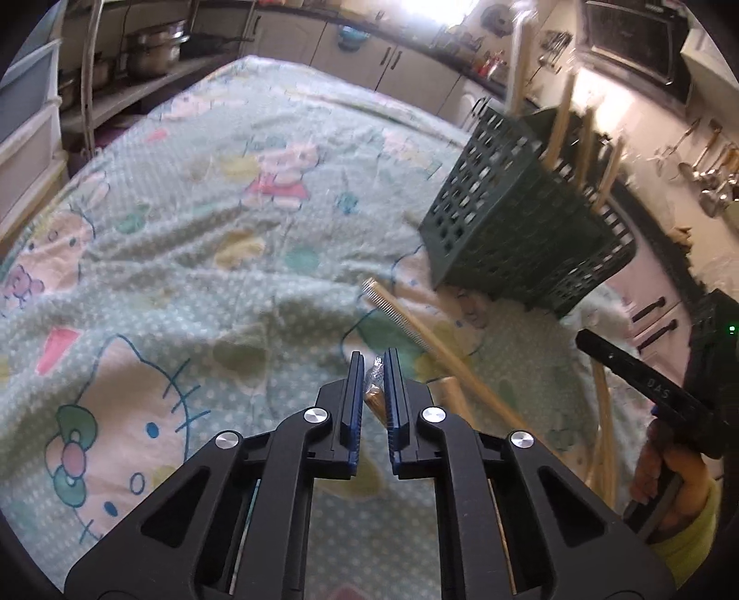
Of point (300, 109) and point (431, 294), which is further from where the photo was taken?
point (300, 109)

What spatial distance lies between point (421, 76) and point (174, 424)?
70.61 inches

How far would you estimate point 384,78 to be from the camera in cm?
127.3

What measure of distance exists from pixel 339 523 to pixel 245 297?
0.377 feet

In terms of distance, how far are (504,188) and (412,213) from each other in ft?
0.355

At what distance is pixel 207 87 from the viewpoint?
265 millimetres

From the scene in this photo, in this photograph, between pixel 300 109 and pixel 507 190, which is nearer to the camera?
pixel 507 190

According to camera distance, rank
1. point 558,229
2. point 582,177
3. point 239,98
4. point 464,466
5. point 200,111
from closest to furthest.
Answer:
point 464,466 → point 558,229 → point 582,177 → point 200,111 → point 239,98

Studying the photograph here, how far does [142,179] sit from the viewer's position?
0.480ft

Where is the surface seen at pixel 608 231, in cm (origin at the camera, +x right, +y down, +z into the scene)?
(18.3, -4.8, 15.6)

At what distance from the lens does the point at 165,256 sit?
0.418 ft

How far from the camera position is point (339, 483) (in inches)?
3.97

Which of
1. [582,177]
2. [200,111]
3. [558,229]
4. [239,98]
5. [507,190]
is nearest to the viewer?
[507,190]

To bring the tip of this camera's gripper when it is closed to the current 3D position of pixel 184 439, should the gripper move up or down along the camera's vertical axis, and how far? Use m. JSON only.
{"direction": "down", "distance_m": 0.023}

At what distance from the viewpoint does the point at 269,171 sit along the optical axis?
200 mm

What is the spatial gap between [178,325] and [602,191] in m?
0.354

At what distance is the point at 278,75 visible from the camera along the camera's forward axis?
14.06 inches

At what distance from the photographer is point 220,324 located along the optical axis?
0.391 feet

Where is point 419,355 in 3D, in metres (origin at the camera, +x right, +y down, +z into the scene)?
(0.028, 0.034, 0.155)

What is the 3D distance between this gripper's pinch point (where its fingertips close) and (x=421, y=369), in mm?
36

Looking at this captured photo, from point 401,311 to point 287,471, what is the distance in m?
0.119

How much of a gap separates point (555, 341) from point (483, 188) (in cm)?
16.4

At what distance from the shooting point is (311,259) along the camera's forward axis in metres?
0.166

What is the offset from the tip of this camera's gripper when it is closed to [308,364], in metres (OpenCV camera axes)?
(-0.028, -0.002, -0.002)

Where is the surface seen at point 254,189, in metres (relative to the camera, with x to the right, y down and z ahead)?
(-0.081, -0.075, 0.181)

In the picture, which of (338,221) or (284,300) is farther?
(338,221)

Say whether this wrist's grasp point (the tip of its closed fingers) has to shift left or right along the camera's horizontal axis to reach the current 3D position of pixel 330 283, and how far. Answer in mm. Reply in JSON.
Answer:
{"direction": "left", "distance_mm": 21}
